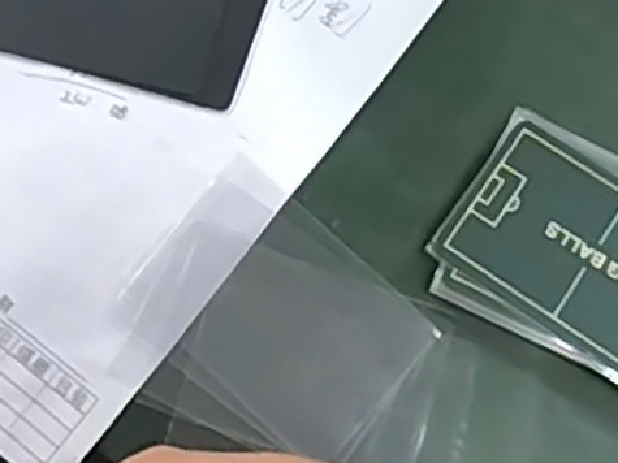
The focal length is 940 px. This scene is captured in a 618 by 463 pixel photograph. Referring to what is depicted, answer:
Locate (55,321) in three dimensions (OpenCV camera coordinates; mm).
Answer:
(-81, 28, 303)

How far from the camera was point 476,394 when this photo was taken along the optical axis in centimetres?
29.8

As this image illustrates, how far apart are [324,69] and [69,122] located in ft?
0.294

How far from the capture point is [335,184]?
1.031 feet

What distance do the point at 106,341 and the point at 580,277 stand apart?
0.491 feet

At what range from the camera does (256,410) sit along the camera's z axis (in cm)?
30.0

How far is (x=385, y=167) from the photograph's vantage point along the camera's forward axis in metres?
0.316

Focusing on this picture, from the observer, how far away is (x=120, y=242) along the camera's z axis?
30.8 centimetres

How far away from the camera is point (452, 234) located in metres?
0.296

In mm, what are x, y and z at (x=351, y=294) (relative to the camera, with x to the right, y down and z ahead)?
(14, 20, 306)

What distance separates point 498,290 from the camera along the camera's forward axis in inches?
11.52

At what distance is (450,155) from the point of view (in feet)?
1.038

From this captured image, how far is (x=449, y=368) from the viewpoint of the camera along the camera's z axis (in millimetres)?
300

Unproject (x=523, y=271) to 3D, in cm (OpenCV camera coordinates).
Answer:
(6.6, 1.2, 29.3)

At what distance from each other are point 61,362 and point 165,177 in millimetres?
68

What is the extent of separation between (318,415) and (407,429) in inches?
1.11
